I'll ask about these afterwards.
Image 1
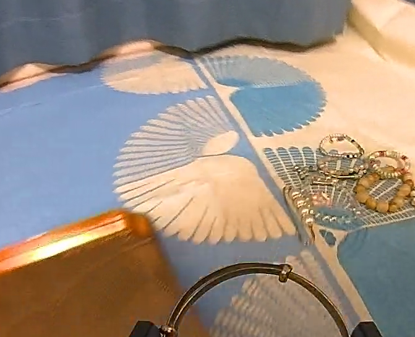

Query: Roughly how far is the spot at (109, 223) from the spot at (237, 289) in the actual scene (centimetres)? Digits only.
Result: 13.6
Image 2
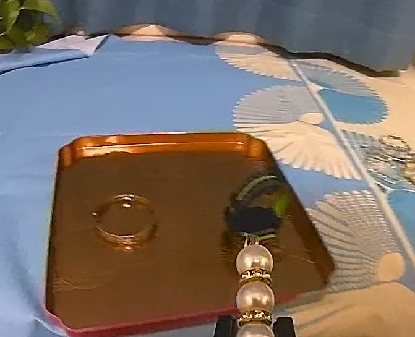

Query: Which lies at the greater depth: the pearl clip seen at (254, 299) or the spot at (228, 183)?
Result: spot at (228, 183)
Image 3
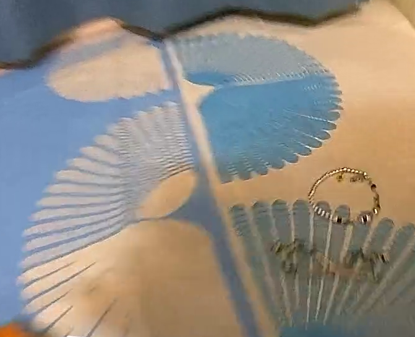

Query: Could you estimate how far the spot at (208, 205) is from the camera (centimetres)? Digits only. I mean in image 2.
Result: 39.6
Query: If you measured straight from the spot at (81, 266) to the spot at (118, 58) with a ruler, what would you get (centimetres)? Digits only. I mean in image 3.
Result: 29.8
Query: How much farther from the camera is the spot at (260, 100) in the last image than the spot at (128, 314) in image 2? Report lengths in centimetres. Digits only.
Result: 8.4
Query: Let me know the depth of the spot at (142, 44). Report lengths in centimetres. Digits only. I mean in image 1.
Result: 69.8
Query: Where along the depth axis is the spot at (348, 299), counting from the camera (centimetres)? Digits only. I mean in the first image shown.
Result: 27.4
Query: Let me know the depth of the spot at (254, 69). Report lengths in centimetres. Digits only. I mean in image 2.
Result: 71.9
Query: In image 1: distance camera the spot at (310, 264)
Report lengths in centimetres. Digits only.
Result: 30.3
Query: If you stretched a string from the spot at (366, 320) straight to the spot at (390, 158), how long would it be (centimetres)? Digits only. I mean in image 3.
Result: 15.2
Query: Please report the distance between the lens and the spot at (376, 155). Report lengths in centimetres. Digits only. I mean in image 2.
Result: 51.7
